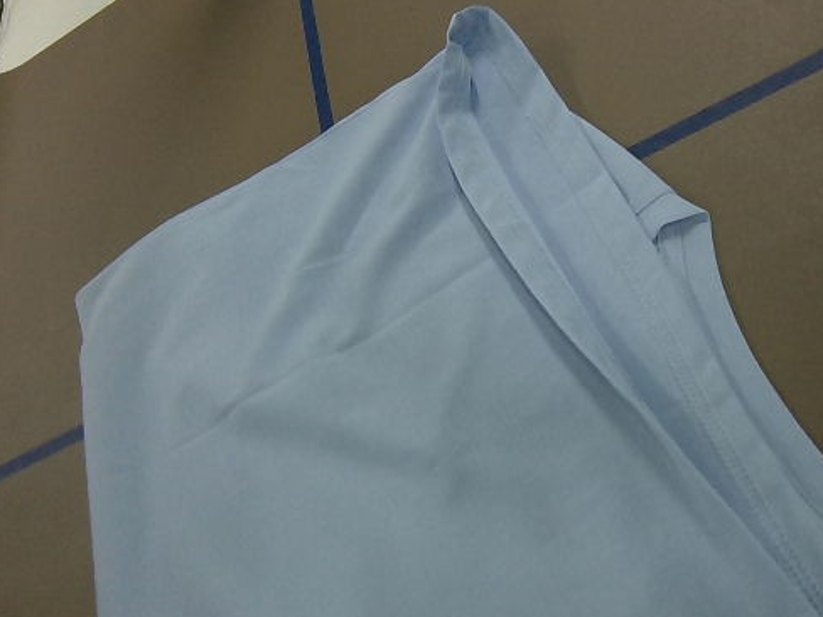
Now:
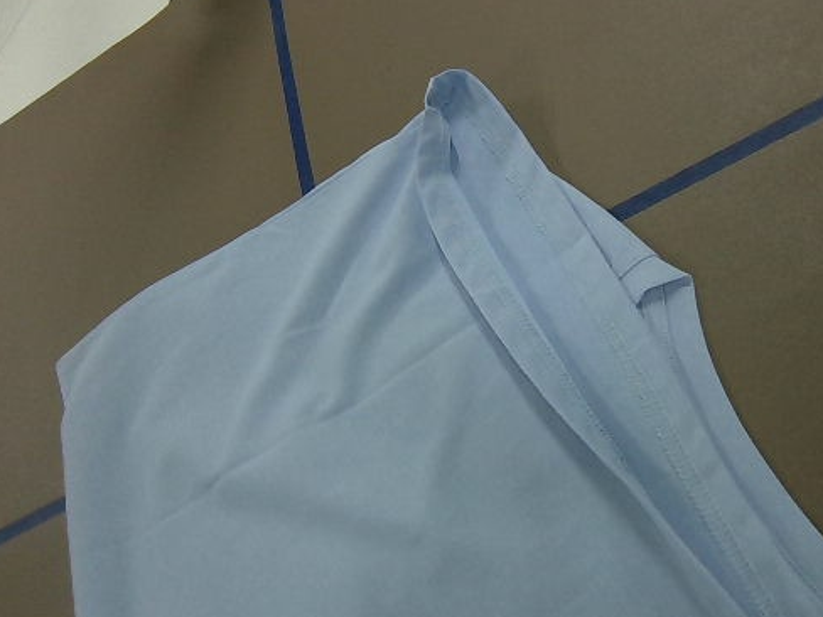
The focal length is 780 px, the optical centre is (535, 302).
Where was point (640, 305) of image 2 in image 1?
[656, 240]
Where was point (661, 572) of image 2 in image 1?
[670, 496]
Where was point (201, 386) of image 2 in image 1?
[218, 318]
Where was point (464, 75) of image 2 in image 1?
[487, 12]
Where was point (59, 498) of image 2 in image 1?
[78, 426]
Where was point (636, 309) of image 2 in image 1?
[652, 244]
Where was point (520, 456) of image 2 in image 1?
[533, 385]
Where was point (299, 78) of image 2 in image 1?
[319, 18]
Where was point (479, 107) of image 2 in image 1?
[501, 45]
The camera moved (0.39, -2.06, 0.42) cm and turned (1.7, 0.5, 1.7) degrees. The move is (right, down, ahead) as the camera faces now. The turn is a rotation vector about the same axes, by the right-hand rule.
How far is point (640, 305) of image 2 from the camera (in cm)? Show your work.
Match in image 1: (656, 240)
Lens distortion: small
Without the rotation = (656, 240) rotated by (-1.7, -0.5, -1.7) degrees = (647, 260)
Parallax in y = 260 - 305 = -45 px
Pixels from centre = 260 - 302 = -42 px
Depth = (focal length * move down - pixels from centre * move ahead) / parallax = (780 * (-2.06) - (-42) * 0.42) / (-45) = (-1606.8 - (-17.64)) / (-45) = -1589.16 / (-45) = 35.3 cm
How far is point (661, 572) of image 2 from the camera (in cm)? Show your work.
Match in image 1: (670, 496)
Lens distortion: small
Without the rotation = (670, 496) rotated by (-1.7, -0.5, -1.7) degrees = (670, 516)
Parallax in y = 516 - 572 = -56 px
Pixels from centre = 516 - 302 = 214 px
Depth = (focal length * move down - pixels from centre * move ahead) / parallax = (780 * (-2.06) - 214 * 0.42) / (-56) = (-1606.8 - 89.88) / (-56) = -1696.68 / (-56) = 30.3 cm
